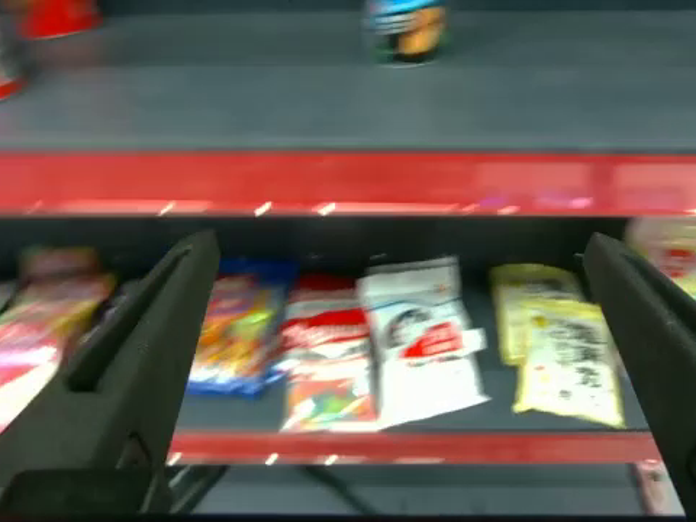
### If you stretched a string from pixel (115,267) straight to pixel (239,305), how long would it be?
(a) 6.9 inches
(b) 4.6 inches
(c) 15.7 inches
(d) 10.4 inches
(d)

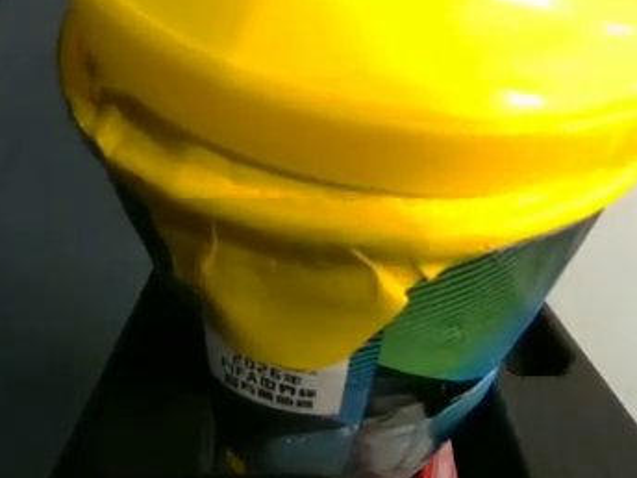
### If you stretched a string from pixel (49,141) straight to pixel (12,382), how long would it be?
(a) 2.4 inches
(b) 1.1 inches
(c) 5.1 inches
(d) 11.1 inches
(c)

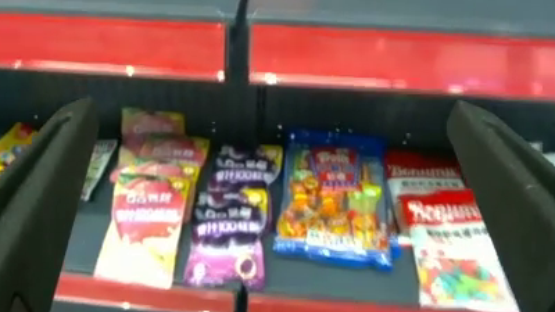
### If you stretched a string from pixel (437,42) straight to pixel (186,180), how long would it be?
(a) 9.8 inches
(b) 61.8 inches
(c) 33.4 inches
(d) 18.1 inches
(d)

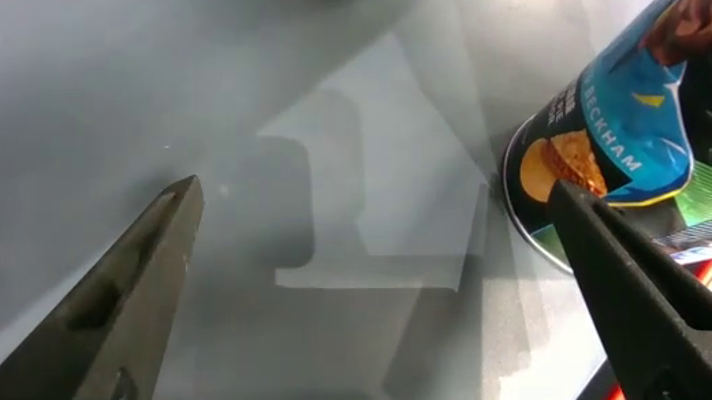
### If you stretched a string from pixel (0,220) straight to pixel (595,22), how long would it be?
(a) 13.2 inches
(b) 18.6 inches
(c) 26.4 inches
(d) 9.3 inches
(d)

